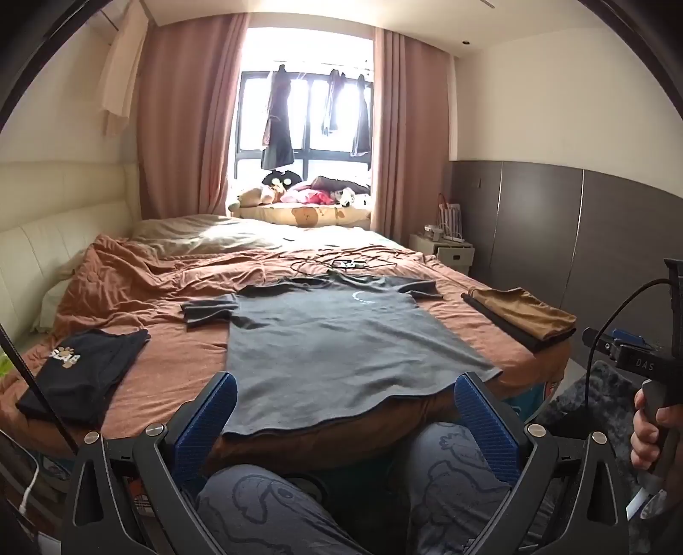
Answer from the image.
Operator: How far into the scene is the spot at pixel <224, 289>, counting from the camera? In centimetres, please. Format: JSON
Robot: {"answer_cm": 88.3}
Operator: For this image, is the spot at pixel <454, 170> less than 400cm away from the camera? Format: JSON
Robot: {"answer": true}
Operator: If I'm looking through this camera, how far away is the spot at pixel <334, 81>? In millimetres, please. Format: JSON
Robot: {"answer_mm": 1954}
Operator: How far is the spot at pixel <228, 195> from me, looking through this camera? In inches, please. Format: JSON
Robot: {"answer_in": 67.9}
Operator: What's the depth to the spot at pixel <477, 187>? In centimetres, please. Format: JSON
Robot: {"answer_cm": 190.8}
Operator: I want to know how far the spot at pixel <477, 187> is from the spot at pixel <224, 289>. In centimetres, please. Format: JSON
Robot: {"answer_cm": 208.7}
